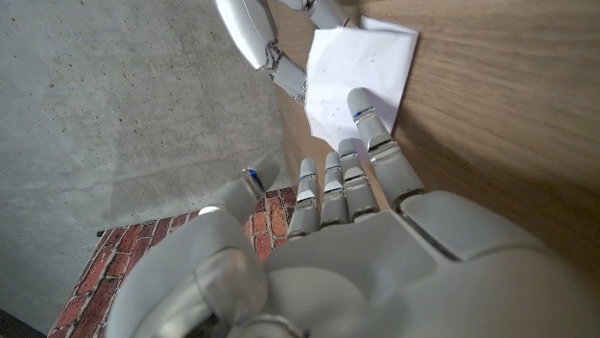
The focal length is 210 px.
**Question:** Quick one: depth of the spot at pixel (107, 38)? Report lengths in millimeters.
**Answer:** roughly 673 mm

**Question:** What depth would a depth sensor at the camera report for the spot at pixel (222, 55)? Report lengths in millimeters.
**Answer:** roughly 769 mm

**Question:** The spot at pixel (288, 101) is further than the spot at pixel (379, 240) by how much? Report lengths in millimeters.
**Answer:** roughly 576 mm

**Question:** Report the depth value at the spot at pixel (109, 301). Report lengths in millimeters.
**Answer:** roughly 674 mm

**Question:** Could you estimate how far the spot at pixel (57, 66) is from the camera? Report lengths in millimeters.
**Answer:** roughly 674 mm

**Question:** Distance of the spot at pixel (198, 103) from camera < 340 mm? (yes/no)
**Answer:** no

